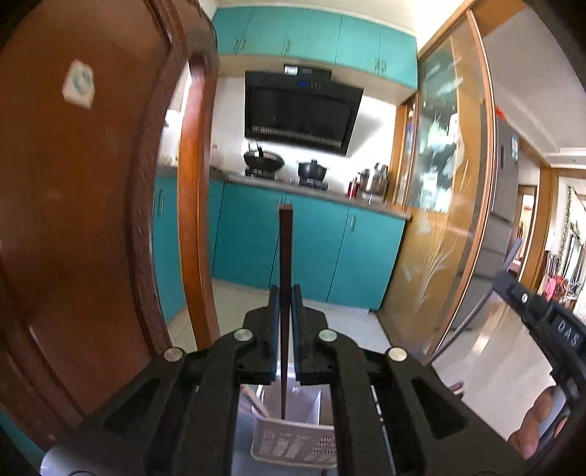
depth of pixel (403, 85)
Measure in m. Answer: 1.23 metres
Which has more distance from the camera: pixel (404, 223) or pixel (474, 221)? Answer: pixel (404, 223)
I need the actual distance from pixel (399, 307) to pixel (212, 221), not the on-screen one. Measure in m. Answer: 1.28 metres
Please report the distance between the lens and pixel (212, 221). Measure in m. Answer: 1.32 metres
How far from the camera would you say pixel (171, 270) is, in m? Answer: 0.92 metres
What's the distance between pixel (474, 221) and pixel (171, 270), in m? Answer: 1.35 metres
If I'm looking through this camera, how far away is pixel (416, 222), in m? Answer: 1.25 metres
